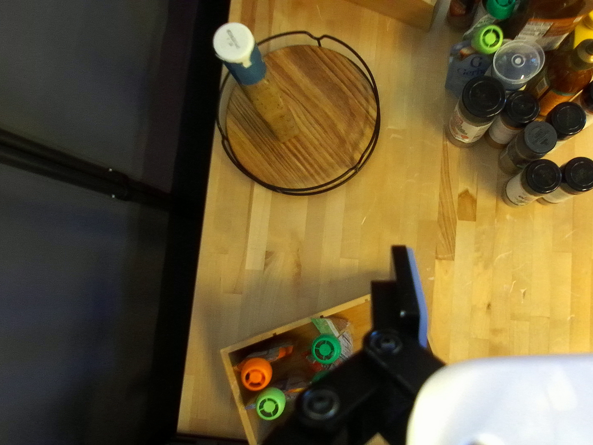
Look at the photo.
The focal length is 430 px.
(1) Moving sideways at a steady speed, the brown bottle at column 563, row 78 would exit the picture quickest by heading which way, left or right?
Solution: right
(2) Would the brown bottle at column 563, row 78 be in the half of this photo touching the neighbouring image if the neighbour went on the right?
Solution: yes
